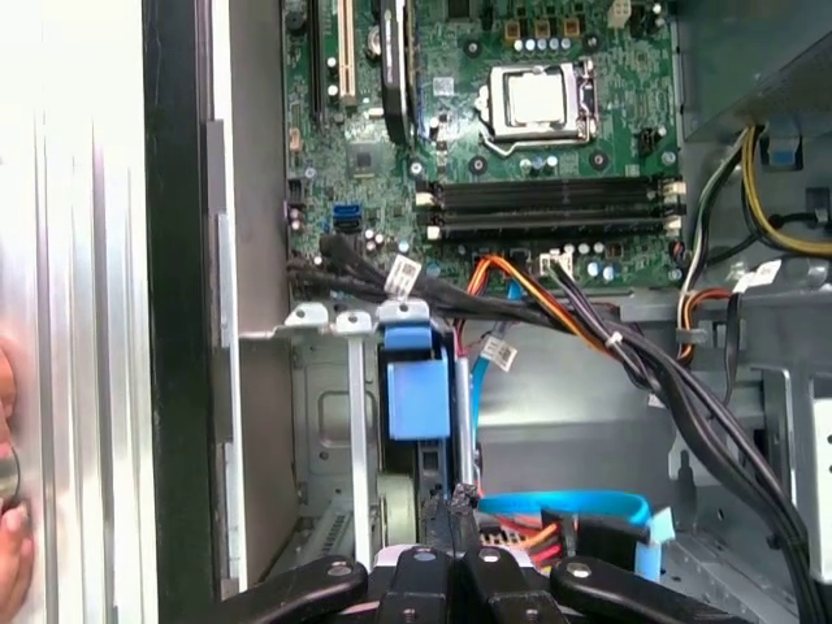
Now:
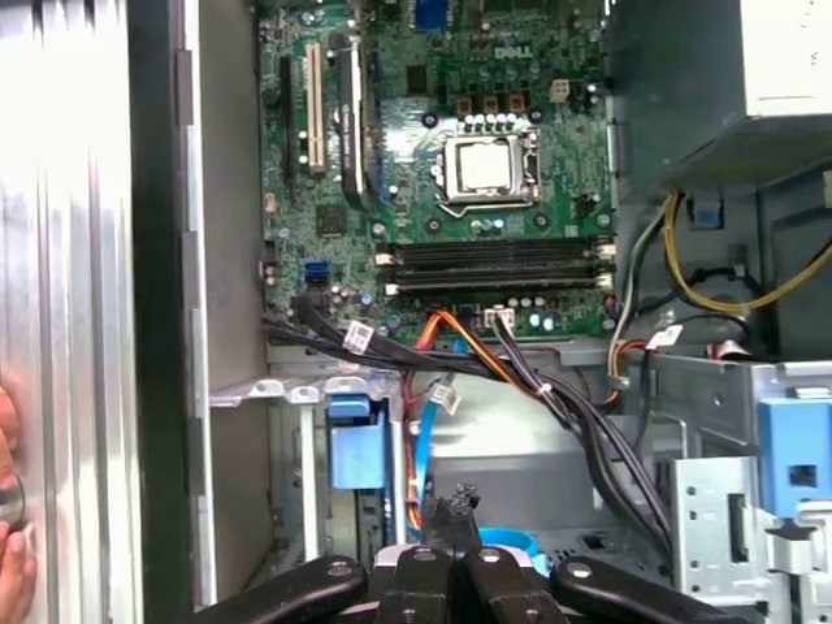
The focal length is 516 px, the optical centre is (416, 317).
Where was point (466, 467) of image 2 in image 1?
[514, 437]
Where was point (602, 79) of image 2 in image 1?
[666, 2]
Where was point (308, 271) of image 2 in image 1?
[338, 215]
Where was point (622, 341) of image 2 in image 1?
[693, 291]
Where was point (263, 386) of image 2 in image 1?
[303, 313]
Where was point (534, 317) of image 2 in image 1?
[593, 266]
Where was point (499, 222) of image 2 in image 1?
[552, 161]
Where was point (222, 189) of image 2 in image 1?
[246, 107]
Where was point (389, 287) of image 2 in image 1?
[431, 231]
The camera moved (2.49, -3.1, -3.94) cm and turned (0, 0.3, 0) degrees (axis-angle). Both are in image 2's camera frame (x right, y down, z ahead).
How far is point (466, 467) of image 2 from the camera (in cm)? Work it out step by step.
Match in image 1: (514, 437)
Lens distortion: small
Corrected for the turn = (514, 437) rotated by (0, -0.3, 0) degrees = (511, 437)
Parallax in x = 511 − 466 = 45 px
Pixels from centre = 511 − 416 = 95 px
Depth = (focal length × move right − pixels from centre × move ahead) / parallax = (516 × 2.49 − 95 × (-3.94)) / 45 = (1284.84 − (-374.3)) / 45 = 1659.14 / 45 = 36.9 cm
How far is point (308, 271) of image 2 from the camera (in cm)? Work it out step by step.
Match in image 1: (338, 215)
Lens distortion: small
Corrected for the turn = (338, 215) rotated by (0, -0.3, 0) degrees = (335, 215)
Parallax in y = 215 − 271 = -56 px
Pixels from centre = 215 − 317 = -102 px
Depth = (focal length × move down − pixels from centre × move ahead) / parallax = (516 × (-3.1) − (-102) × (-3.94)) / (-56) = (-1599.6 − 401.88) / (-56) = -2001.48 / (-56) = 35.7 cm
